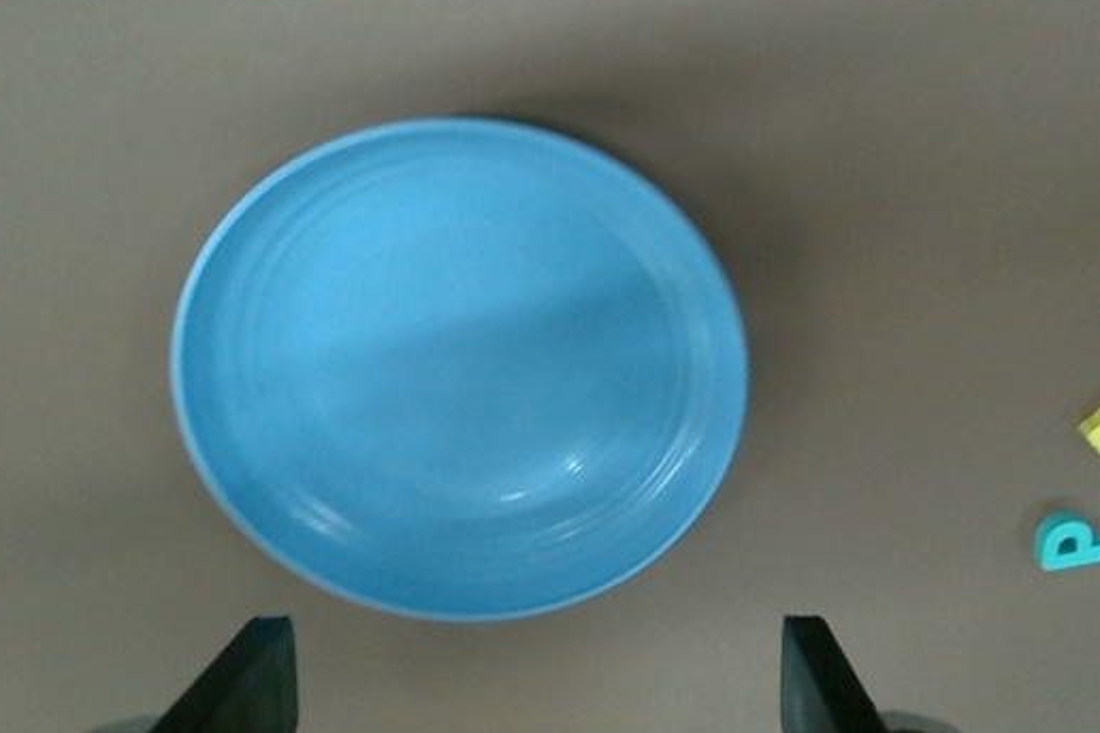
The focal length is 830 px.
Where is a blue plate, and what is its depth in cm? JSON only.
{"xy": [461, 356], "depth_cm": 30.2}
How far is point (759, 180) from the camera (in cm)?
28.9
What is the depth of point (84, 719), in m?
0.366
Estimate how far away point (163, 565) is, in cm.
33.7
